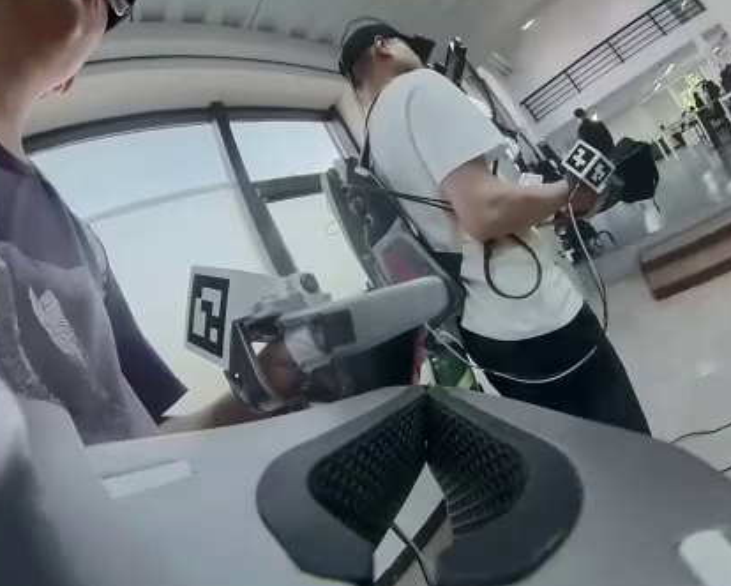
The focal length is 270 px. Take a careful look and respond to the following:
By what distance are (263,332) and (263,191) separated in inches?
58.65

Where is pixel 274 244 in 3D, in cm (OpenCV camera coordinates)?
(-47.6, -24.1, 138.5)

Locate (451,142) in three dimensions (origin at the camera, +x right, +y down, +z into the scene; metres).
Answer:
(0.138, -0.257, 0.391)

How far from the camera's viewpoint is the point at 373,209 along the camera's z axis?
1.666 ft

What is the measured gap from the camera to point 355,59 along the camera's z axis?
0.548 meters

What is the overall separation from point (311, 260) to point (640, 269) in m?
2.653

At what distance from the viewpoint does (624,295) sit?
1.531 metres

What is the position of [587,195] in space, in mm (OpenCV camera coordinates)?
(424, -183, 380)

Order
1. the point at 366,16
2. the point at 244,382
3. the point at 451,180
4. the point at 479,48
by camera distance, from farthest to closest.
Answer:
the point at 479,48 → the point at 366,16 → the point at 451,180 → the point at 244,382

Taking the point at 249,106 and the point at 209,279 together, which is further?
the point at 249,106

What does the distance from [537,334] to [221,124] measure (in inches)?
73.77

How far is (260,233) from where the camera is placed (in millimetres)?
1359

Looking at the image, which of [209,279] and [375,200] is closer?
[209,279]

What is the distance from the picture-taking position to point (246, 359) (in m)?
0.175

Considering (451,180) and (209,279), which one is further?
(451,180)

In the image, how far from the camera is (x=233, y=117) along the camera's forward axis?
149.4 centimetres

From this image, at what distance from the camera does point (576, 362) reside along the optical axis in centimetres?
39.7

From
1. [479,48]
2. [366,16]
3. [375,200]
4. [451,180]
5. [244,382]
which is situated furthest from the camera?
[479,48]

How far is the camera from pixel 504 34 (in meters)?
1.543

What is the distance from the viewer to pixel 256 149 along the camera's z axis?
1.544 meters

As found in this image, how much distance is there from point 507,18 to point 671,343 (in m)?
2.918

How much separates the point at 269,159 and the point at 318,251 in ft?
2.262

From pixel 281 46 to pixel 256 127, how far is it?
1.832 feet
